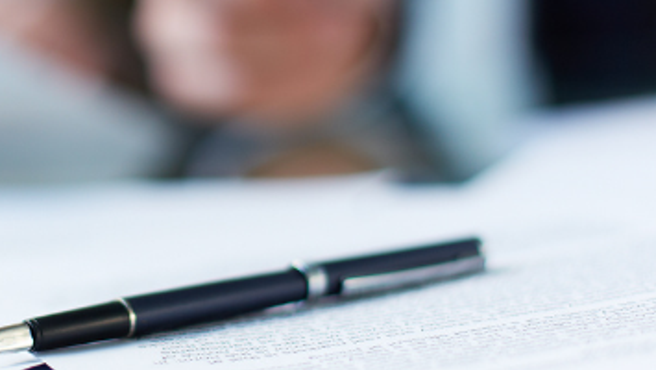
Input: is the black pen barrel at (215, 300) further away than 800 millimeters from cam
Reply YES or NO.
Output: NO.
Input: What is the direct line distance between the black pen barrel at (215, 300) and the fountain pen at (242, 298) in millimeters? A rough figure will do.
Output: 8 millimeters.
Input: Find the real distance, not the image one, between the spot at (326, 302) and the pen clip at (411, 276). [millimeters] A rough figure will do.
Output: 28 millimeters.
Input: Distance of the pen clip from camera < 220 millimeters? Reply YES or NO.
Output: NO.
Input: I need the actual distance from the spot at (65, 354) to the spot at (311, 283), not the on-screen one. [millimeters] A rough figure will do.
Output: 71 millimeters.
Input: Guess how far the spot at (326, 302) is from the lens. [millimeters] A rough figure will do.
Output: 396 millimeters.
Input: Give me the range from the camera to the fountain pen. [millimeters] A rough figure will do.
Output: 380 millimeters.
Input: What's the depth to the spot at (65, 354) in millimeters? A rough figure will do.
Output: 359 millimeters.
